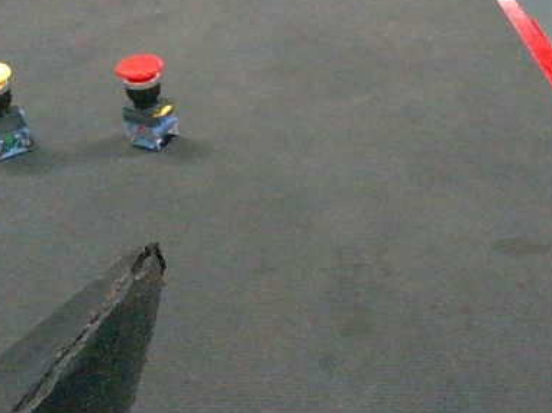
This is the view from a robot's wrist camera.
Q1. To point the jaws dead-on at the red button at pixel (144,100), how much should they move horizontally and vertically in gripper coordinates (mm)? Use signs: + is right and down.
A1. -181, 155

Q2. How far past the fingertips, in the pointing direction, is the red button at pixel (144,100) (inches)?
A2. 14.2

